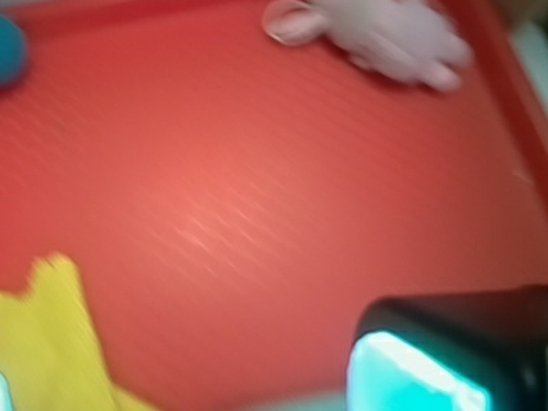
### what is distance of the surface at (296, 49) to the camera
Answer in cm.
29

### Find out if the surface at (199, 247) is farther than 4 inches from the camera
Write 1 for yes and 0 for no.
1

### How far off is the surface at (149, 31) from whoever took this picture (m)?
0.28

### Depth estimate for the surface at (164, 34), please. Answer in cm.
28

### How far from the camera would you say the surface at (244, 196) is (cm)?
27

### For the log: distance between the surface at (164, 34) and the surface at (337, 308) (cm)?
20

